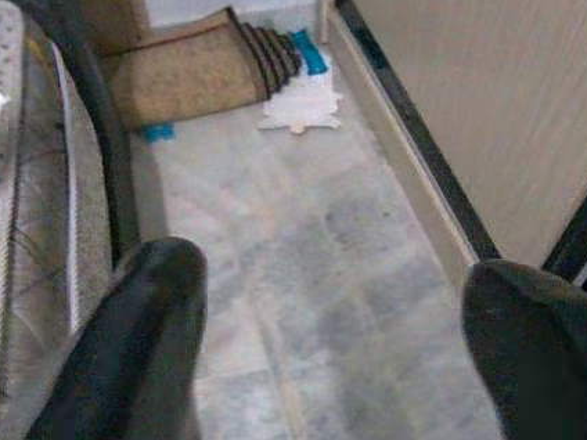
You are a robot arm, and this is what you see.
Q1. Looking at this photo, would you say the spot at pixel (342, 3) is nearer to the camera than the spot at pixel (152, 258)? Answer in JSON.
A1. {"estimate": false}

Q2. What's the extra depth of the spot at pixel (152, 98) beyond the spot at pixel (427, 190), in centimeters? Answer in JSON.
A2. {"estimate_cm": 16.1}

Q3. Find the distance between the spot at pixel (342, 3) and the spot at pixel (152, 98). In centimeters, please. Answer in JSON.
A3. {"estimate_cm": 43.3}

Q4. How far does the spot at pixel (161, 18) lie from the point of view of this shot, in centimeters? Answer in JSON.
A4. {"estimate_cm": 117.4}

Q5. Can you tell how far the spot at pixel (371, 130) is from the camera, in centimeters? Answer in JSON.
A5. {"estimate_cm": 108.0}

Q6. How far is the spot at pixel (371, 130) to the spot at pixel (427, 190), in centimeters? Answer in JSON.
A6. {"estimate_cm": 23.1}

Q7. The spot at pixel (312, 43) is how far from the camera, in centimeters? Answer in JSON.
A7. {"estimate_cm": 125.0}

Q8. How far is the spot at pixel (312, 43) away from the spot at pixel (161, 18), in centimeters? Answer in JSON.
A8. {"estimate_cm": 32.2}

